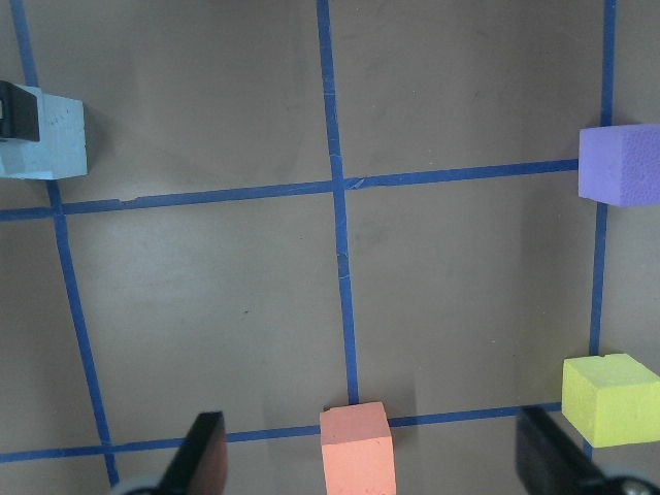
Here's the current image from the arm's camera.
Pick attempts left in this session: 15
[request] In three-dimensional space, how far apart are the spot at pixel (206, 385) and the spot at pixel (402, 295)? No need to be exact.
[reply] 204mm
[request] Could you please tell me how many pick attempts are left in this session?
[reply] 15 pick attempts
[request] Roughly how far is the spot at pixel (602, 367) from the spot at pixel (414, 124) in the actual scene? No need to be exact.
[reply] 281mm
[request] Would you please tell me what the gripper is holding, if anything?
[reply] Nothing
[request] Measure how far the spot at pixel (193, 316) and the orange cube at (357, 443) are from each other. No need to be exact.
[reply] 184mm
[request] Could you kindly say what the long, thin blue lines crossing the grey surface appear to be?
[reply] They appear to be strips of blue tape laid out in a grid.
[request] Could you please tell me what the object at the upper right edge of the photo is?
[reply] A purple block
